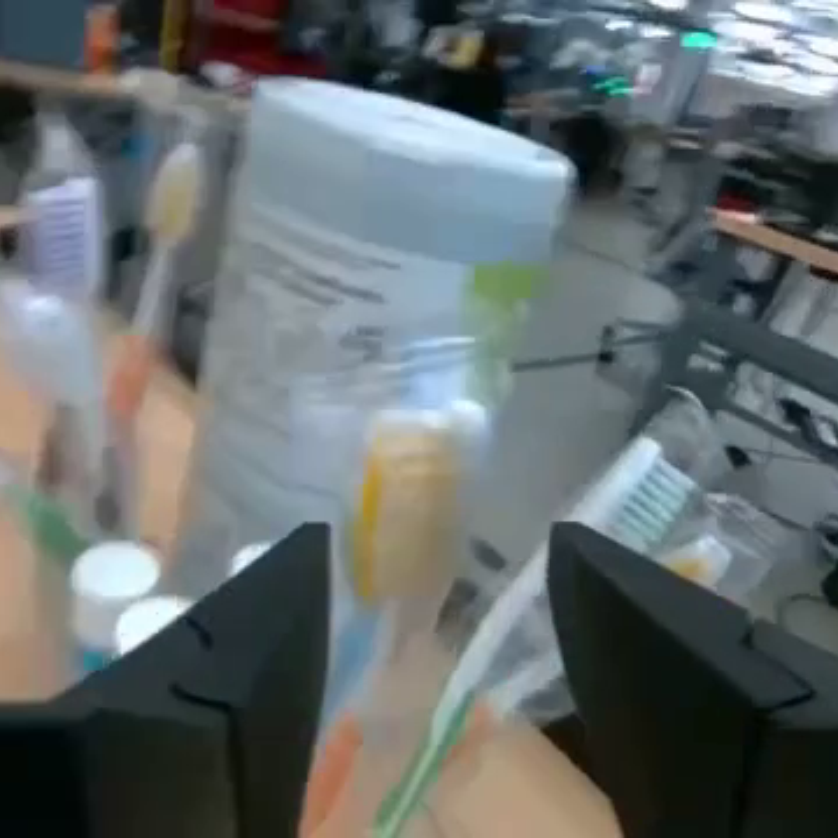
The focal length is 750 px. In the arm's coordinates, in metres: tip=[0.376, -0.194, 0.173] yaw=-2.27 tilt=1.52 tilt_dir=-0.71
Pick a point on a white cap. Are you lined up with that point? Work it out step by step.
White cap: at (117, 569)
Where the gripper would land if it went straight down: below the image
Gap right in the image ≈ -0.064 m
Gap up in the image ≈ 0.074 m
Image right, in the arm's axes = (cos(yaw), sin(yaw)) = (cos(-2.27), sin(-2.27)) = (-0.644, -0.765)
Image up, in the arm's axes = (-sin(yaw), cos(yaw)) = (0.765, -0.644)
Move = gap right · image right + gap up · image up = -0.064 · (-0.644, -0.765) + 0.074 · (0.765, -0.644) = (0.098, 0.001) m
New position = tip + move = (0.376, -0.194) + (0.098, 0.001) = (0.474, -0.193) m
Length of the move = √(0.098² + 0.001²) = 0.098 m
Lined up (within 0.02 m)? 0.098 ≥ 0.02, so no
